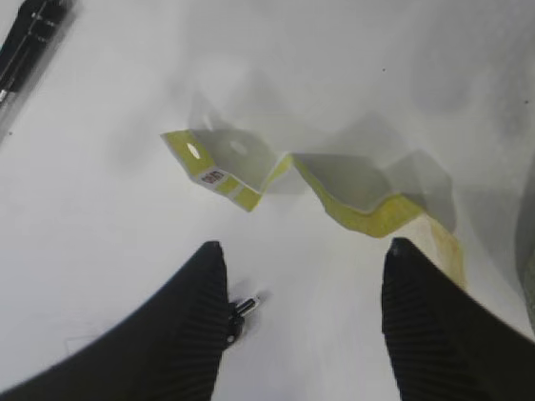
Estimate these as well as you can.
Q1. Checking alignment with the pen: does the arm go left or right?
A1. left

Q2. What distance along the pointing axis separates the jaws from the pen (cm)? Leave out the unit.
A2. 10.4

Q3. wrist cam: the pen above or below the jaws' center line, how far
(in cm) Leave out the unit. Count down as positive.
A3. -4.6

